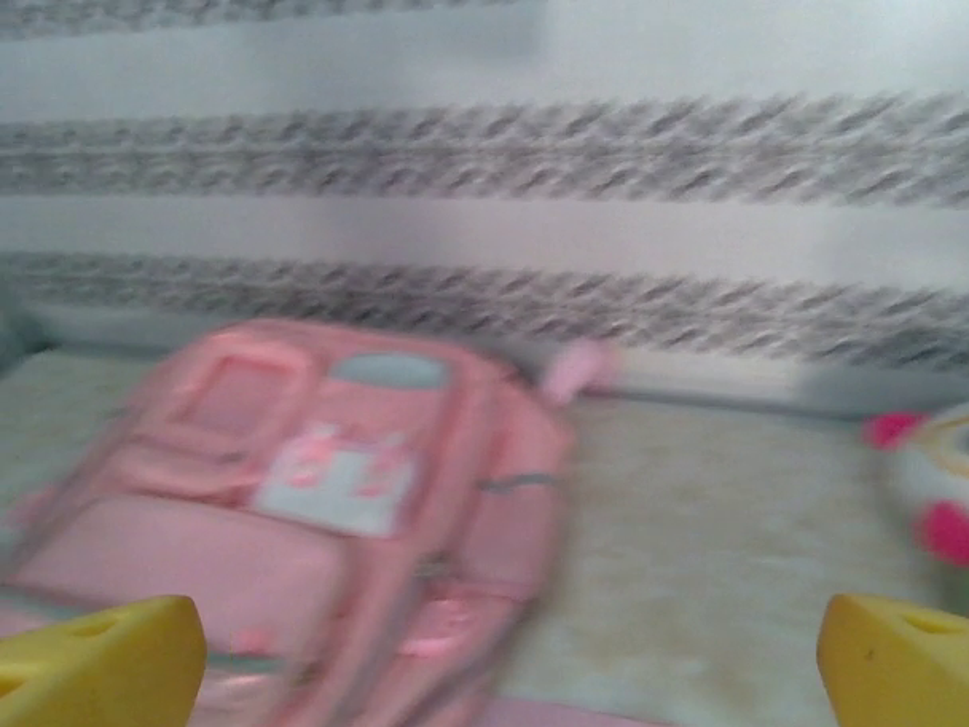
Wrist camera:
Sideways, where's the grey strip at column 883, row 150 compared to the fingertips? In inches, please.
Answer:
9.5in right
fingertips to the grey strip at column 883, row 150, forward component along the gripper's pointing direction only? In inches, please.
Answer:
approximately 14.2in
